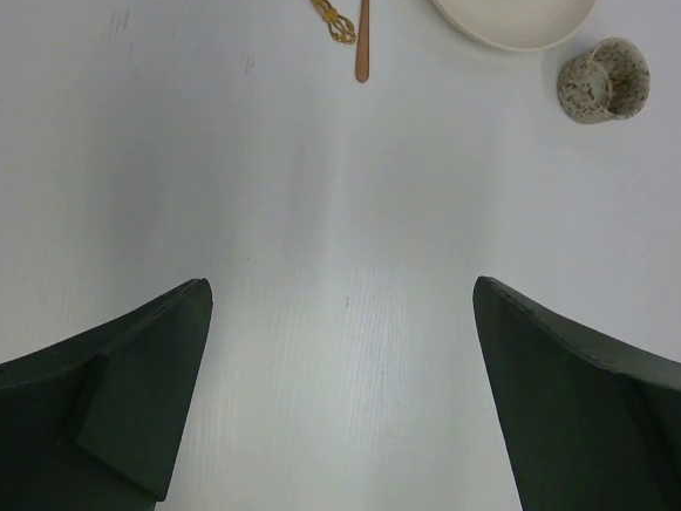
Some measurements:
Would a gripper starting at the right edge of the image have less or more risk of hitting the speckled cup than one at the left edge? more
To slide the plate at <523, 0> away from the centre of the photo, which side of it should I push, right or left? left
